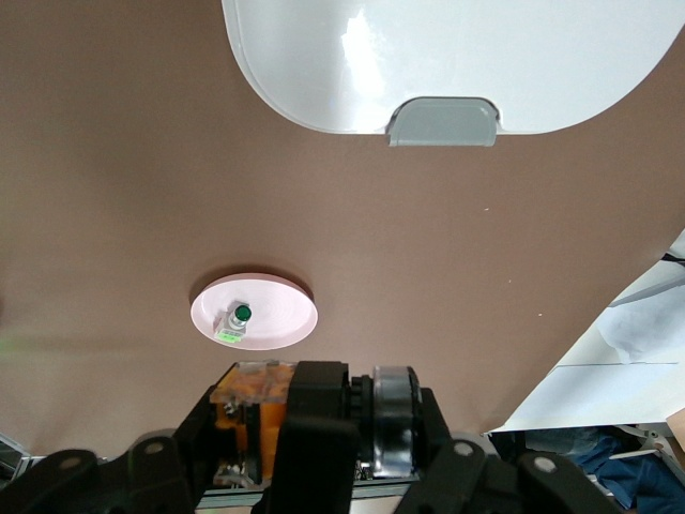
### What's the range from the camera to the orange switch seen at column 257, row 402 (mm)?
around 127 millimetres

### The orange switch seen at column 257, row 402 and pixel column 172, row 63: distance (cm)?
around 32.9 centimetres

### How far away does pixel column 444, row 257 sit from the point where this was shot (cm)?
around 56.7 centimetres

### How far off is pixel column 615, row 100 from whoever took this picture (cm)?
around 24.1 centimetres

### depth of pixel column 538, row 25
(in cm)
around 20.7 centimetres

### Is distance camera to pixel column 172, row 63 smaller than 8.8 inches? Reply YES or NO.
NO

